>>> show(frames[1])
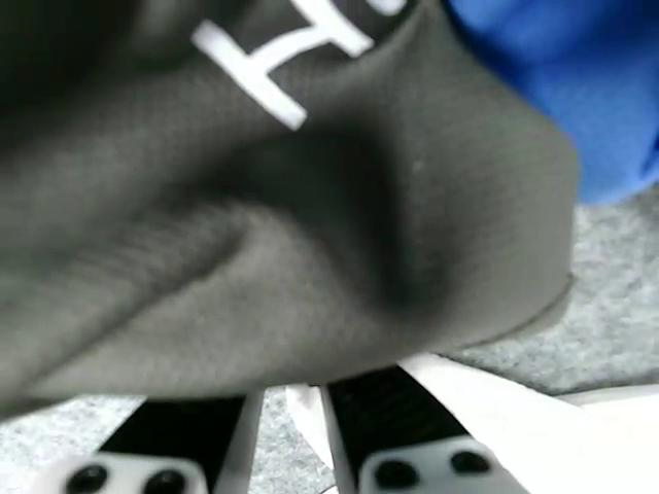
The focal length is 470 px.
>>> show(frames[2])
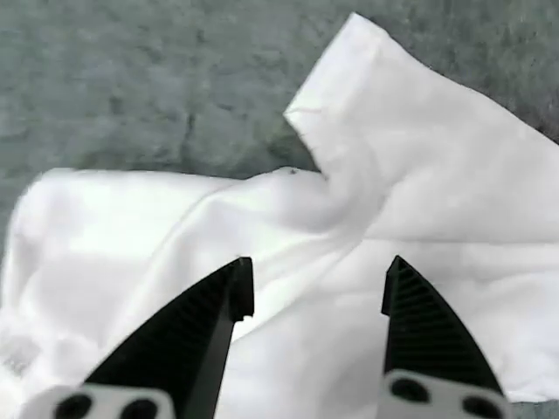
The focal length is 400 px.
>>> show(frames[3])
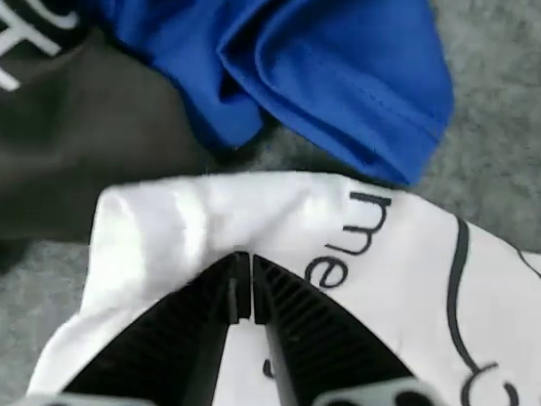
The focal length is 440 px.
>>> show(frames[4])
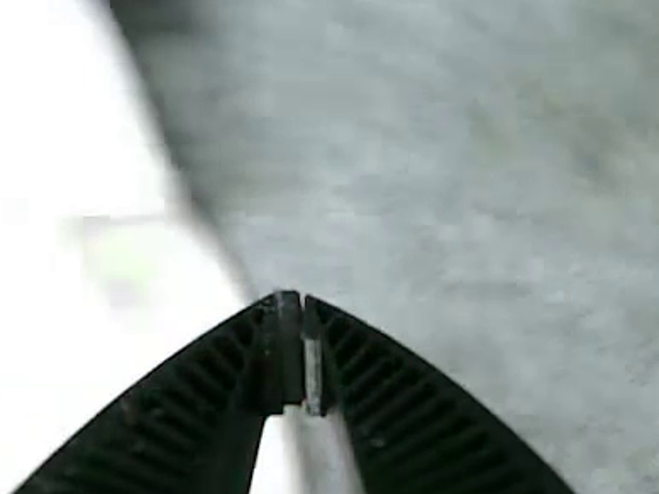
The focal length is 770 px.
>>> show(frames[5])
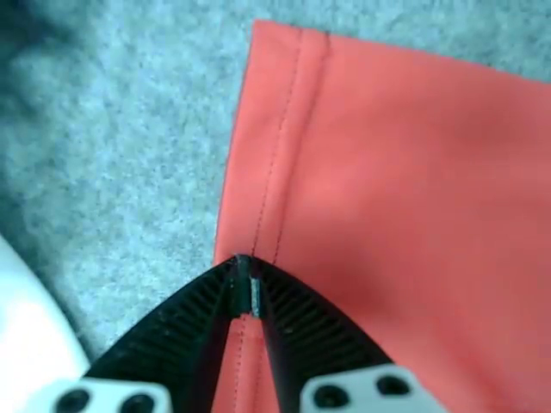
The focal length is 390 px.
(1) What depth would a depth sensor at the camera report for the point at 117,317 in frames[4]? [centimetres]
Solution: 20.2 cm
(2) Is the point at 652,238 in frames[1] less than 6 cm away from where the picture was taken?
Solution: No
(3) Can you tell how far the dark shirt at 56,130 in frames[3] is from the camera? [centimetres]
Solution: 9.9 cm
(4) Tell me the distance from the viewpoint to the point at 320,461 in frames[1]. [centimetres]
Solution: 14.6 cm
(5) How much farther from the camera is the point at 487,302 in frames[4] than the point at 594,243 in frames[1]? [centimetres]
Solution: 10.4 cm
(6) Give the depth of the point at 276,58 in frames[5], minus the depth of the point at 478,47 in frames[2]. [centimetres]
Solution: -7.5 cm
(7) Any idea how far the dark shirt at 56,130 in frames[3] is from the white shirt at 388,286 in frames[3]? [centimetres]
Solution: 9.9 cm
